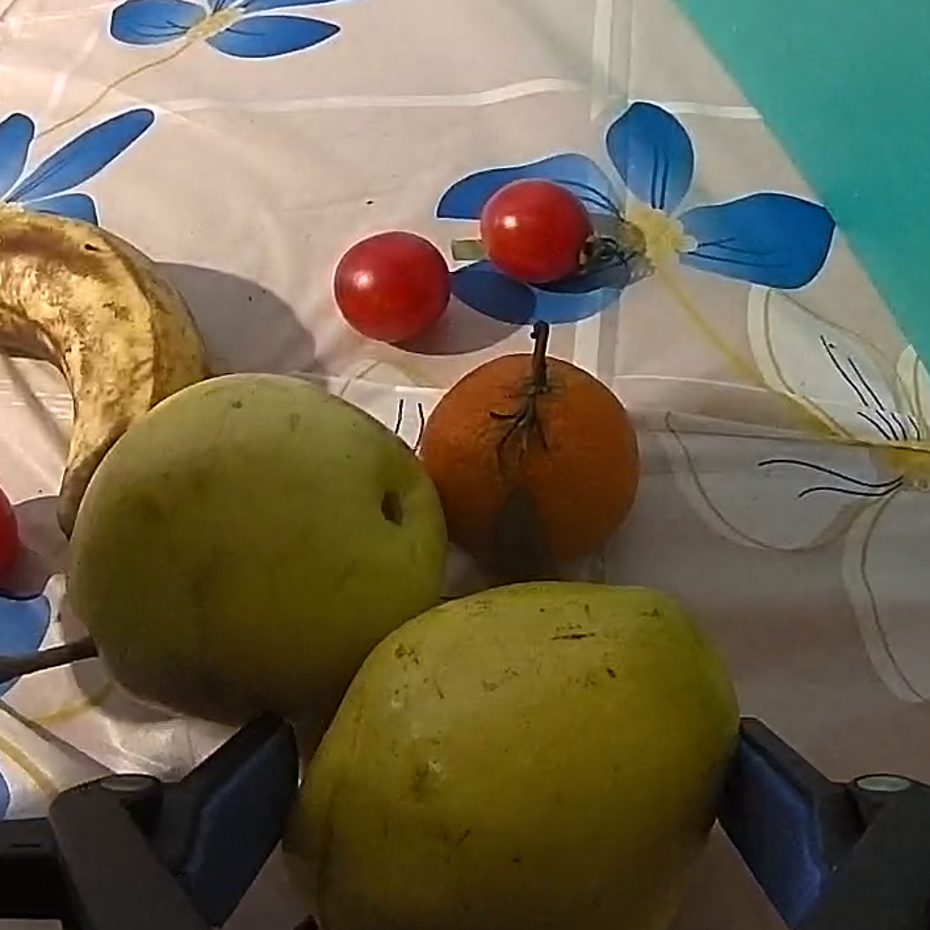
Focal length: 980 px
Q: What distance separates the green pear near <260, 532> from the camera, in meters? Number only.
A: 0.148
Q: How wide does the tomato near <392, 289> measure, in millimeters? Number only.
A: 27
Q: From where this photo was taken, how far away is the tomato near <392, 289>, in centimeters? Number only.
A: 22.3
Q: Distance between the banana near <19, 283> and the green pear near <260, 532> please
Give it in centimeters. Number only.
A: 12.2
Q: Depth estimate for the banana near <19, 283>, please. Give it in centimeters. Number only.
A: 21.7
